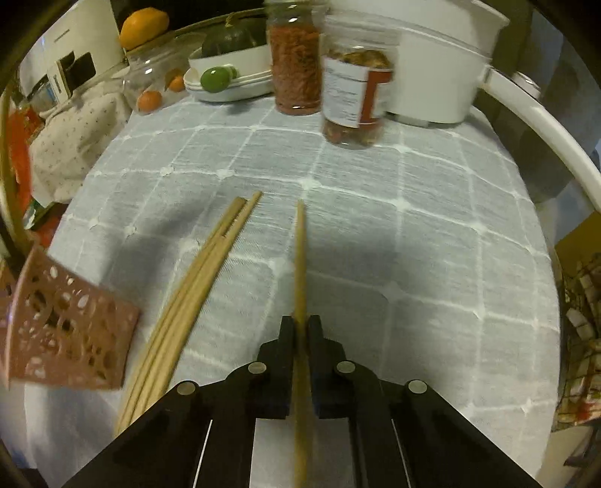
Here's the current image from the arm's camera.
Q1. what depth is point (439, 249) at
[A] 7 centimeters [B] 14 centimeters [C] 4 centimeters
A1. [B]

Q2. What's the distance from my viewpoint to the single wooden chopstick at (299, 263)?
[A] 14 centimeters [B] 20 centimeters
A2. [A]

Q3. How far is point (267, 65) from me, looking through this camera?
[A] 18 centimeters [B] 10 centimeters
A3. [A]

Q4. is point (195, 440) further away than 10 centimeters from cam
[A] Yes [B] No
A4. [B]

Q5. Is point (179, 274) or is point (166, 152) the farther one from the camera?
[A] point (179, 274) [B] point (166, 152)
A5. [B]

